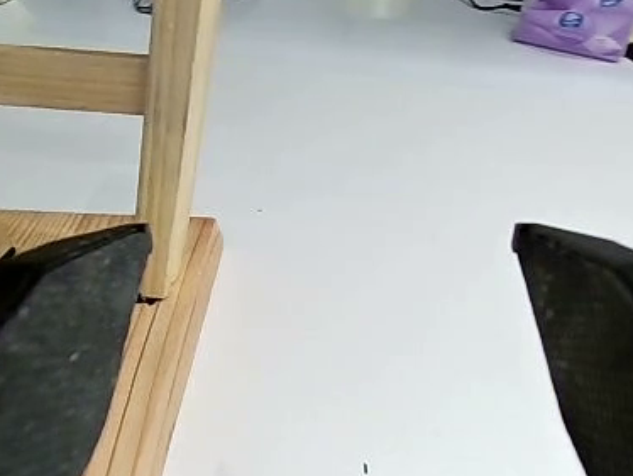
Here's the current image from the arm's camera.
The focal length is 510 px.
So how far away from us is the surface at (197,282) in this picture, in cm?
Depth: 26.7 cm.

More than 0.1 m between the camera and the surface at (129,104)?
yes

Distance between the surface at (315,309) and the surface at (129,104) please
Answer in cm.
It's about 14.1 cm.

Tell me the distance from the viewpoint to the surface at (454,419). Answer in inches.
Roughly 9.3 in.

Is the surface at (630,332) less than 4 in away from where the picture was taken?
yes

